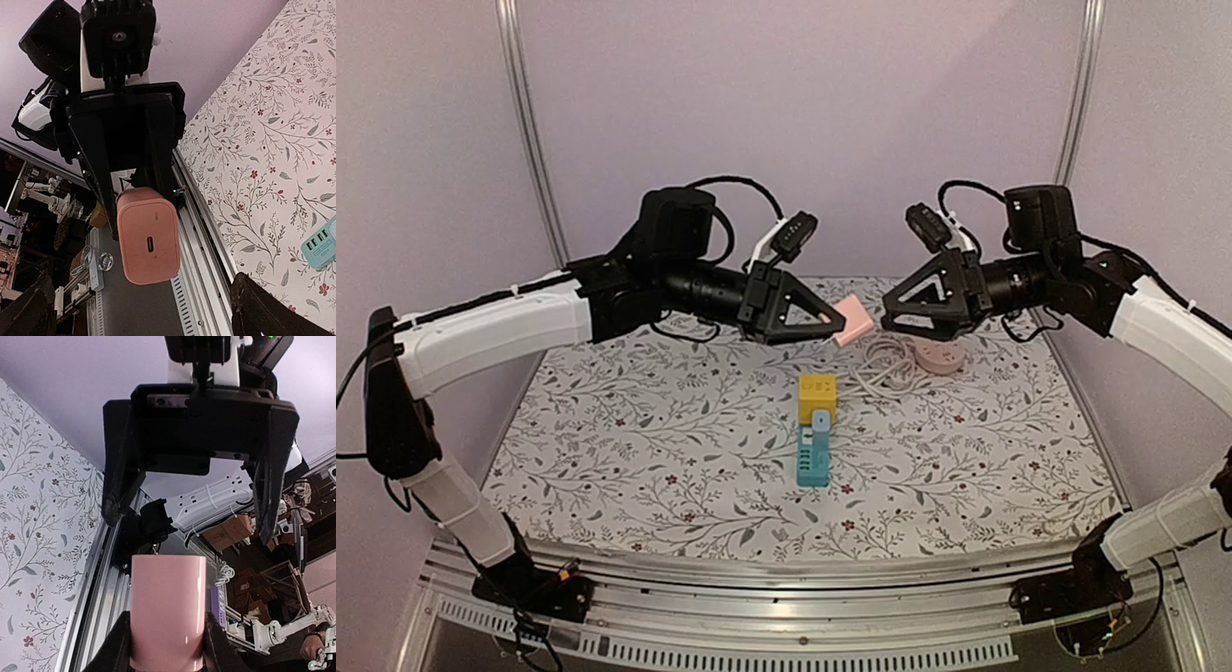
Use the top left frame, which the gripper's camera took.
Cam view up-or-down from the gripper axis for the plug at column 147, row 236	up
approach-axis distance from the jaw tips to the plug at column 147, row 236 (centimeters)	2.0
